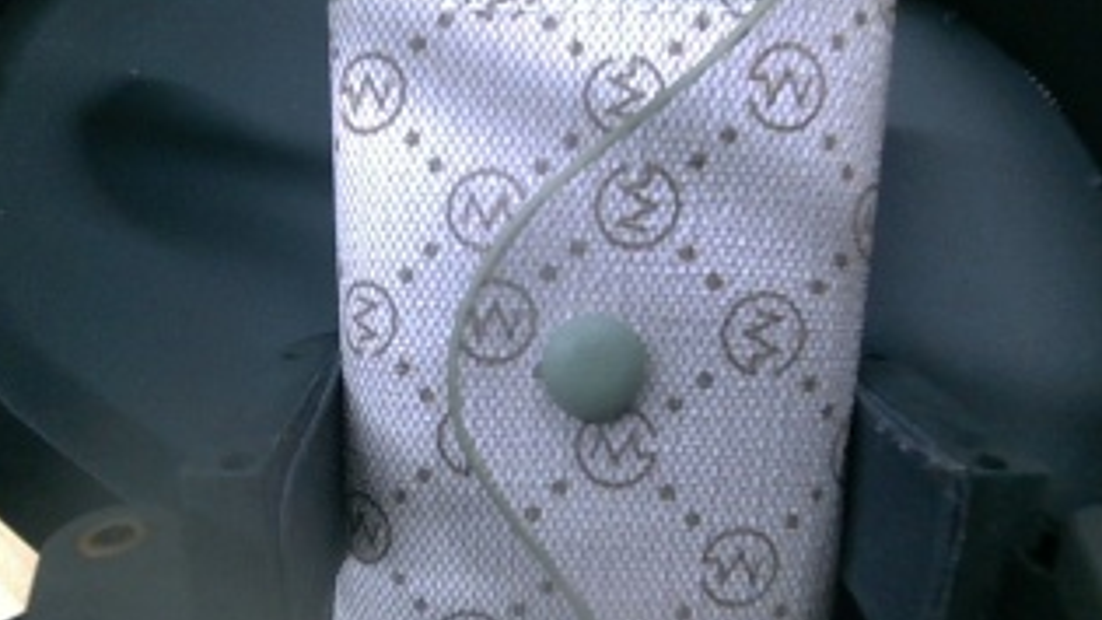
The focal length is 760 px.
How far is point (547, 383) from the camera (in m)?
0.076
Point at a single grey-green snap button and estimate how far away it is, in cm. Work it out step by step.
Location: (592, 362)
Opposite edges: (543, 350), (646, 384)
Span in pixels = √((646 − 543)² + (384 − 350)²) = 108 px
Physical span ≈ 1.1 cm
Depth = focal length × physical span / span in pixels = 760 × 1.1 / 108 = 7.7 cm
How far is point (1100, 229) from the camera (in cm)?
10.0
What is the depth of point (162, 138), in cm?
18.5
